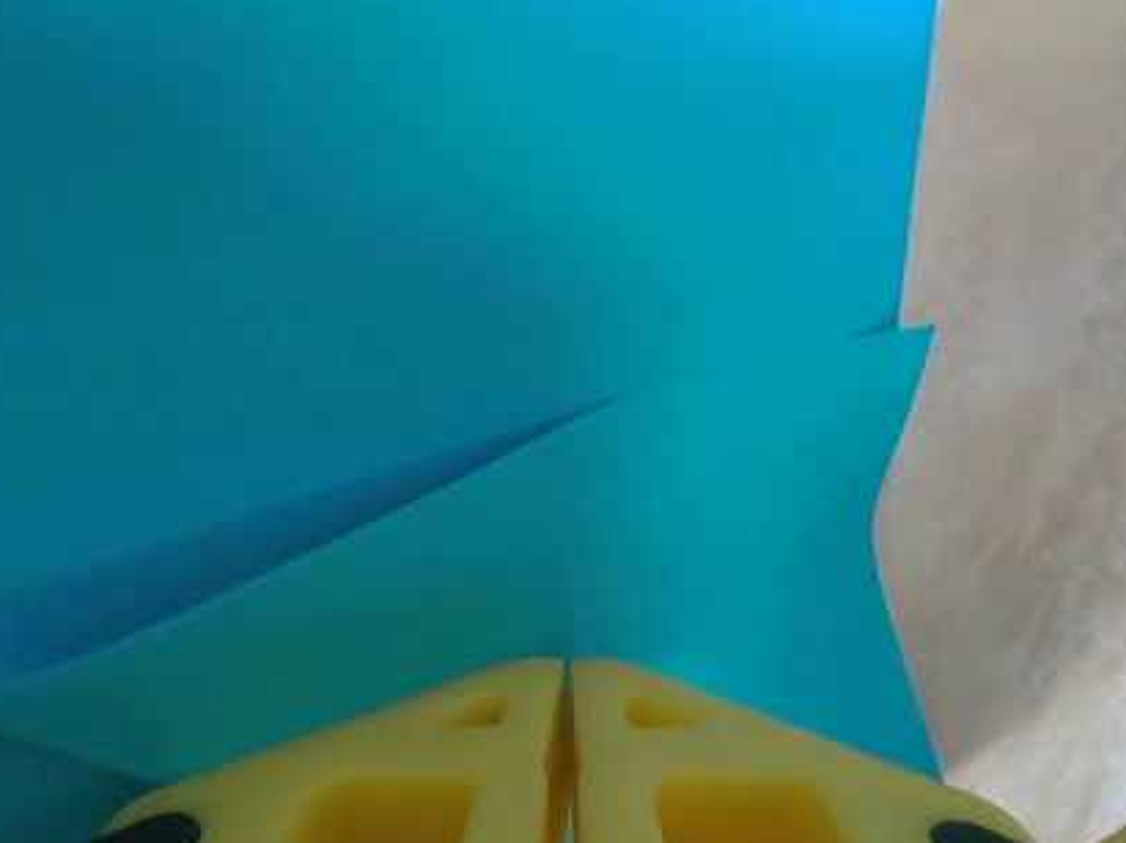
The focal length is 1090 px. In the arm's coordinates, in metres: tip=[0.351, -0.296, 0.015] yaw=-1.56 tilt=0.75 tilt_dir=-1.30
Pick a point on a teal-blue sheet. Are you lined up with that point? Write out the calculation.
Teal-blue sheet: pixel (300, 56)
Where the gripper would land, going straight down: (555, 698)
Offset right in the picture: about -0.020 m
Offset up in the picture: about 0.055 m
Picture right, in the arm's axes = (cos(yaw), sin(yaw)) = (cos(-1.56), sin(-1.56)) = (0.011, -1.000)
Picture up, in the arm's axes = (-sin(yaw), cos(yaw)) = (1.000, 0.011)
Move = offset right * picture right + offset up * picture up = -0.020 * (0.011, -1.000) + 0.055 * (1.000, 0.011) = (0.055, 0.021) m
New position = tip + move = (0.351, -0.296) + (0.055, 0.021) = (0.406, -0.275) m
Length of the move = sqrt(0.055^2 + 0.021^2) = 0.059 m
Lined up (within 0.02 m)? 0.059 >= 0.02, so no
